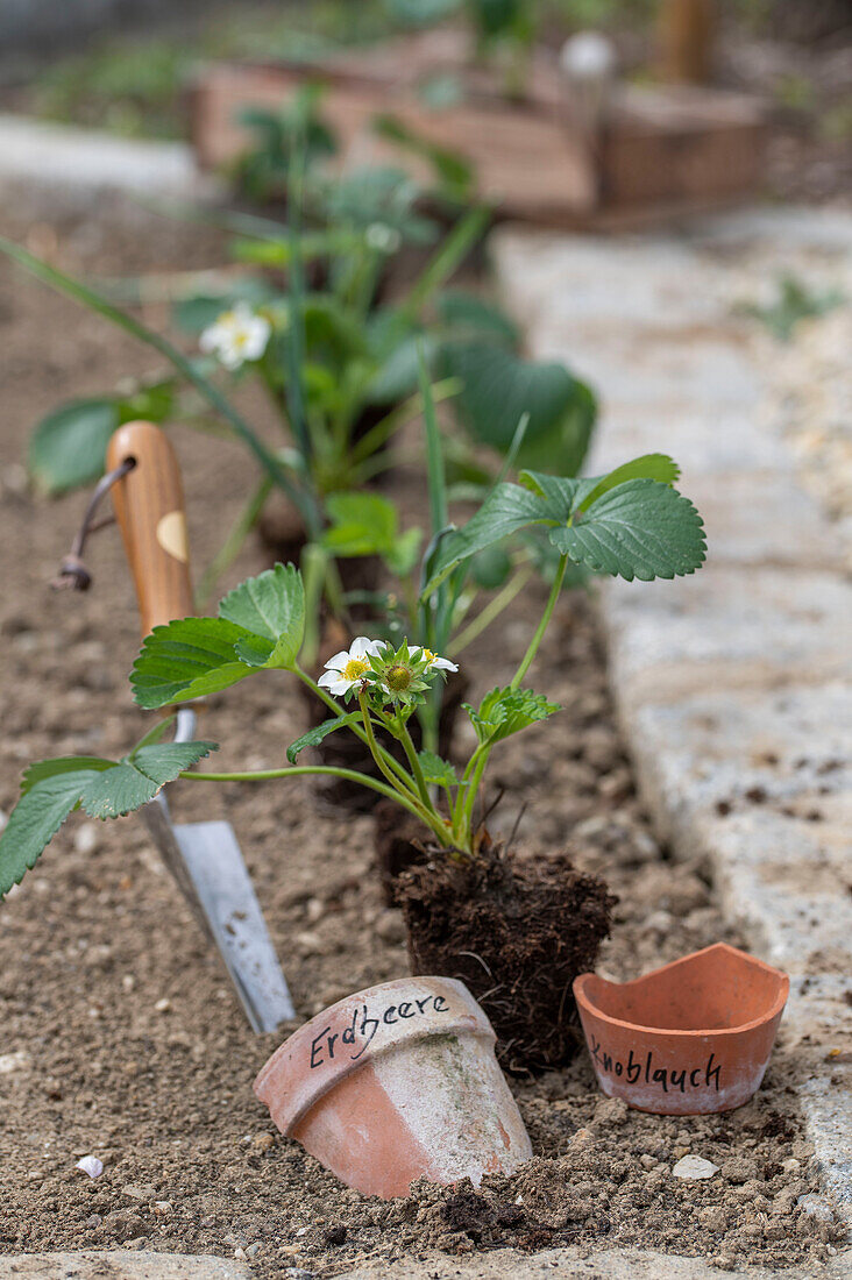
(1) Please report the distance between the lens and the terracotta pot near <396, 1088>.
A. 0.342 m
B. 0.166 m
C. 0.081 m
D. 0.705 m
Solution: D
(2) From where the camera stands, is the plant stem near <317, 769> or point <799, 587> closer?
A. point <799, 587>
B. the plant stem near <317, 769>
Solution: B
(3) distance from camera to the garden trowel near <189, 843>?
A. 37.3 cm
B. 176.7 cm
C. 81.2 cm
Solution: C
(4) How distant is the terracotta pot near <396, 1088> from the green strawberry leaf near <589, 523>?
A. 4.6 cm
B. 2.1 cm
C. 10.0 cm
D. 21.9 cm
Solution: D
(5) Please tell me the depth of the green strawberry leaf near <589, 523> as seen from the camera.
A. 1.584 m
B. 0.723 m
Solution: B
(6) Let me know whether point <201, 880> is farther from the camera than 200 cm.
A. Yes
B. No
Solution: B
